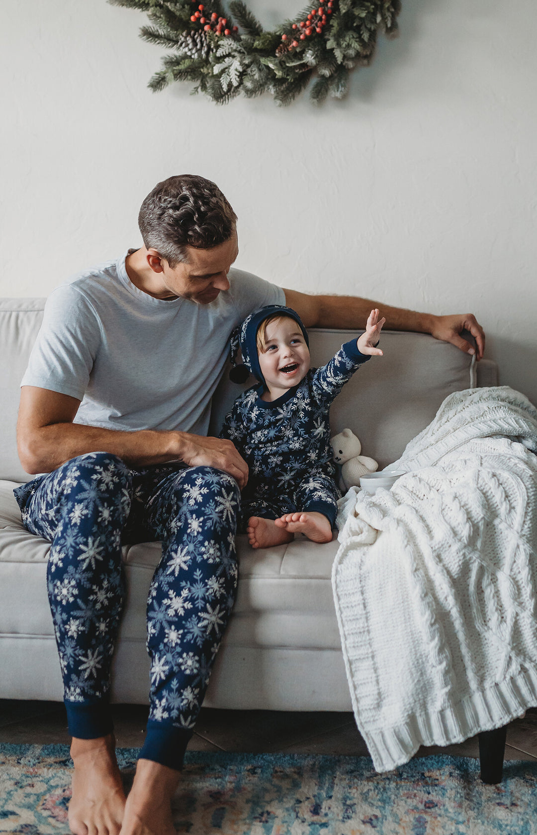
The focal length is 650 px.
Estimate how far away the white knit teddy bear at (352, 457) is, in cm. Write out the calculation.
Endpoints: (330, 438), (361, 476)
Physical size ≈ 11.6 cm
Size in pixels = √((361 − 330)² + (476 − 438)²) = 49 px
Distance = focal length × physical size ÷ size in pixels = 650 × 11.6 ÷ 49 = 153.9 cm
